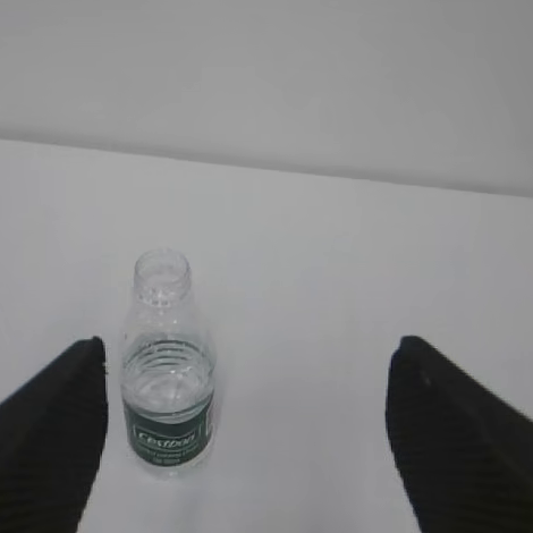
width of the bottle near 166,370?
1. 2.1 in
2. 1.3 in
1. 2.1 in

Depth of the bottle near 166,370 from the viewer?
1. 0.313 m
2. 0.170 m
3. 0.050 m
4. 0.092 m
1. 0.313 m

